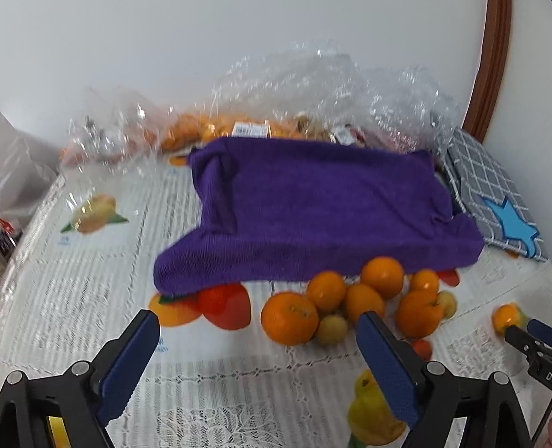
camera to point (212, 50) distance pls About 15.5 inches.
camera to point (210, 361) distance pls About 6.5 inches.
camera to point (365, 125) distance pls About 16.8 inches.
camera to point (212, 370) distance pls About 6.3 inches.
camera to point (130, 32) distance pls About 12.9 inches.
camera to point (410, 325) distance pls About 7.3 inches.
